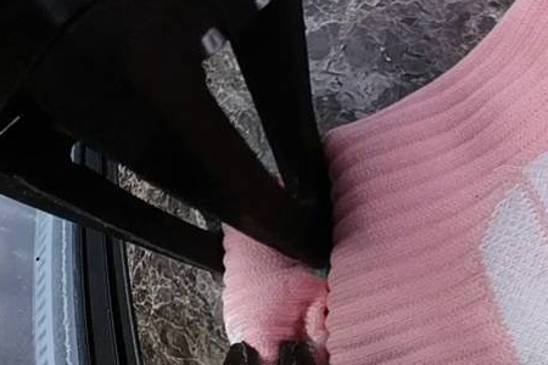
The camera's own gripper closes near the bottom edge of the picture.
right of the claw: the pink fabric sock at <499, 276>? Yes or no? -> yes
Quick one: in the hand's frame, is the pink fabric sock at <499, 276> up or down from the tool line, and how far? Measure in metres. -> up by 0.036
